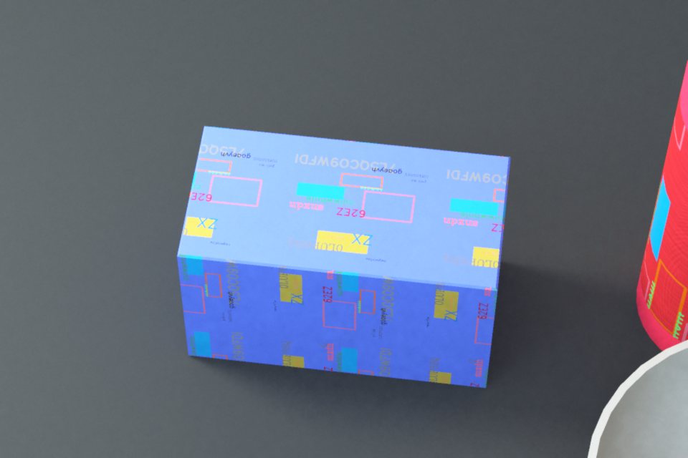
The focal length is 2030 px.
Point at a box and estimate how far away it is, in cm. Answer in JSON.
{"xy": [343, 255], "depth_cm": 76.2}
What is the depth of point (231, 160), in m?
0.787
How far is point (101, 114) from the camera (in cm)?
89.3
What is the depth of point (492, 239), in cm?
76.7
